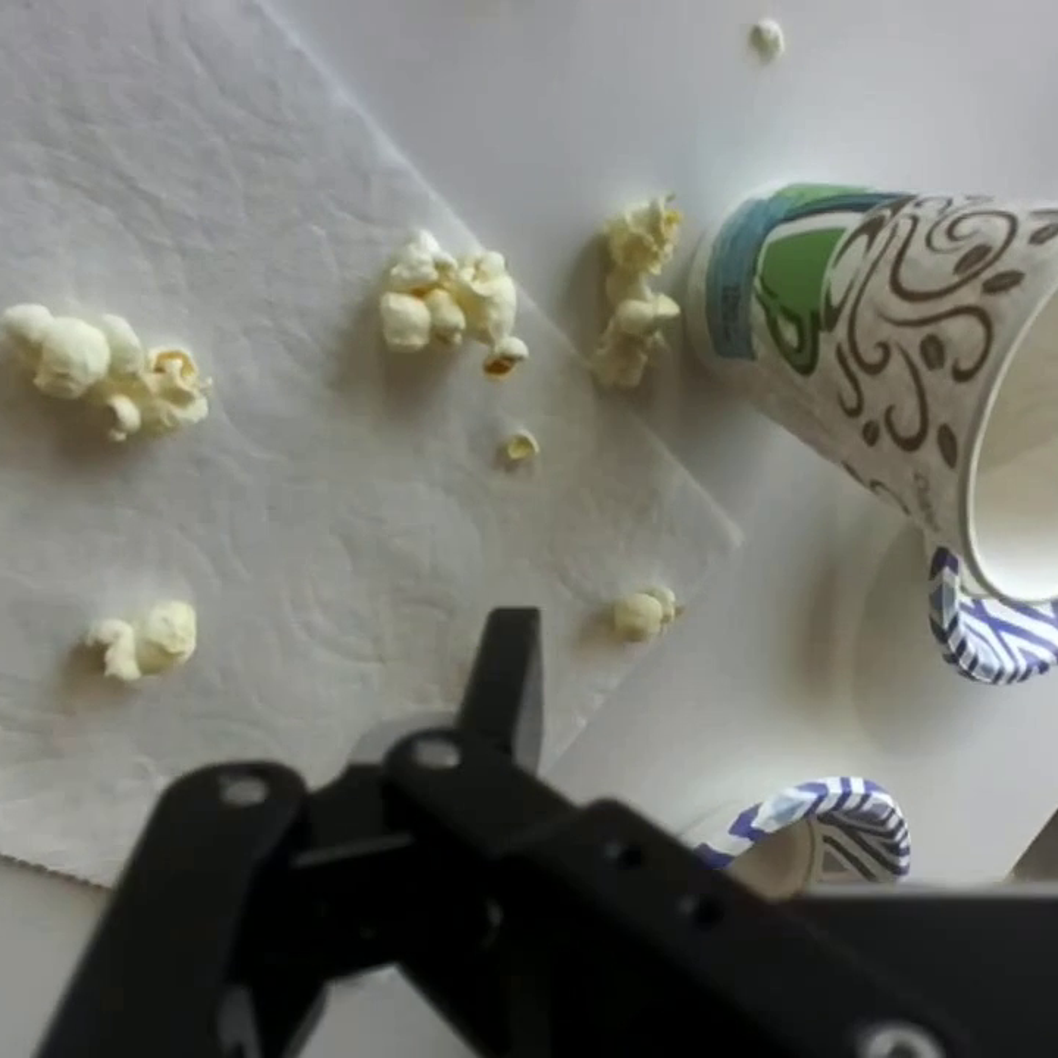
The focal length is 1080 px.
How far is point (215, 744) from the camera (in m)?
0.27
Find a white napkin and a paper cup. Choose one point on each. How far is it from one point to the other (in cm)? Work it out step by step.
White napkin: at (118, 163), depth ≈ 20.6 cm
Paper cup: at (973, 335), depth ≈ 20.9 cm
Offset in the image plane ≈ 16.8 cm
Depth offset = 20.9 - 20.6 = 0.3 cm
Distance = sqrt(offset in the image plane^2 + depth offset^2) = sqrt(16.8^2 + 0.3^2) = 16.8 cm
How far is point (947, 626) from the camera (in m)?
0.37
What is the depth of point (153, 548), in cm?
24.1
